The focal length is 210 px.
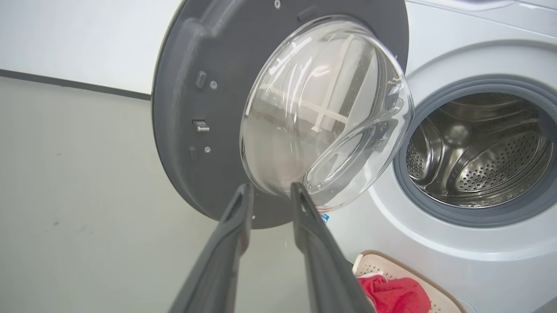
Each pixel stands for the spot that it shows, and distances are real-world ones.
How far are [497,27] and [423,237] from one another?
0.498 meters

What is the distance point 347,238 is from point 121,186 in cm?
76.5

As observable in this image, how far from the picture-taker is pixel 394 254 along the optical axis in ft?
2.019

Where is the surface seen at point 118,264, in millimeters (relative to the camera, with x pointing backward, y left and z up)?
(-496, 389, -236)

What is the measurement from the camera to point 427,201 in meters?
0.544

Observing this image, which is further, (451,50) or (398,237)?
(398,237)

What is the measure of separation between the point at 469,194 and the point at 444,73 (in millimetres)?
295

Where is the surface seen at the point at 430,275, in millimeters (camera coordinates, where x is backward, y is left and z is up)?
(-561, -414, -299)

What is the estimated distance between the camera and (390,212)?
1.966 ft

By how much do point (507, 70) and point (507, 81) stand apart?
23 mm

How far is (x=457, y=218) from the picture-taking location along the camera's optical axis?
0.509m

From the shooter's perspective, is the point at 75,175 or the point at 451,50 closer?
the point at 451,50

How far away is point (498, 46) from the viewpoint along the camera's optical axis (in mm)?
376

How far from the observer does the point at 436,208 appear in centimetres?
53.2

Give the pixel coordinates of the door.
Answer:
(321, 108)

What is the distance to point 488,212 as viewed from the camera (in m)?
0.471

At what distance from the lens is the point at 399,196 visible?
0.578 meters
